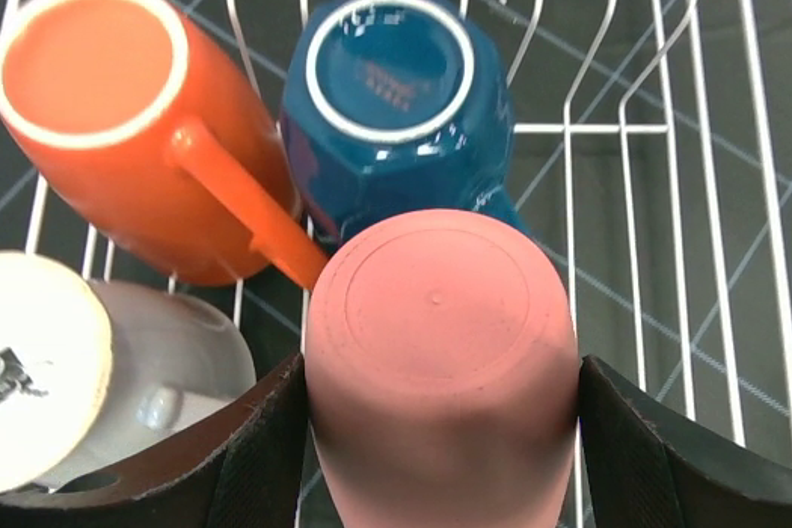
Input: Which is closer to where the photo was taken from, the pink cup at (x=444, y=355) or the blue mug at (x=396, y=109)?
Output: The pink cup.
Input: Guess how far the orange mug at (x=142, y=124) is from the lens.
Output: 16.8 cm.
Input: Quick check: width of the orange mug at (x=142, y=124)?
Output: 7.2 cm.
